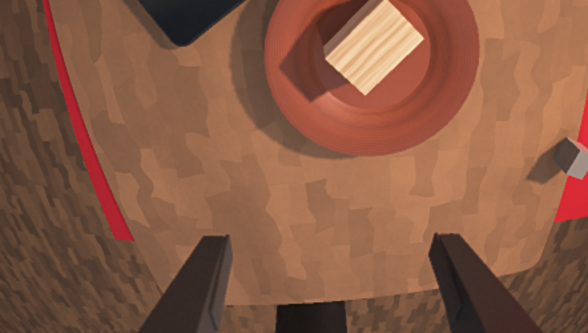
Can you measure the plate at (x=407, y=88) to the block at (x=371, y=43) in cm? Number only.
5.8
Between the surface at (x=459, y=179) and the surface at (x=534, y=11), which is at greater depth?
surface at (x=459, y=179)
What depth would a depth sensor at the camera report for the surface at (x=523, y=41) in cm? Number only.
22.5
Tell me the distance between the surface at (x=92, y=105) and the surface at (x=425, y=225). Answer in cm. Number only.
29.8
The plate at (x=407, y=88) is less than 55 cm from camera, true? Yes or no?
yes
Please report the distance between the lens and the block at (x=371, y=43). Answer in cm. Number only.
20.2
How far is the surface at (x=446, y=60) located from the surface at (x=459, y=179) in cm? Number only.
10.9
